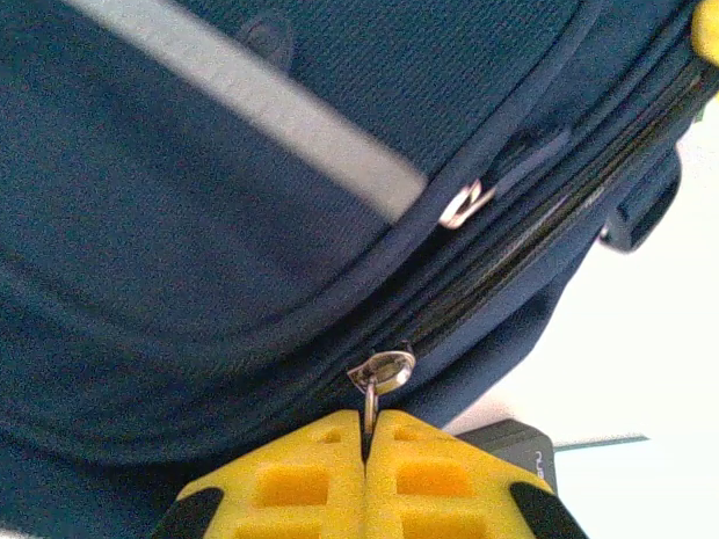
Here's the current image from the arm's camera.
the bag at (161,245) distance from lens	0.090 metres.
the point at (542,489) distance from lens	0.063 metres.
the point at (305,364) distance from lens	0.094 metres.
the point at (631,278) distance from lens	0.277 metres.
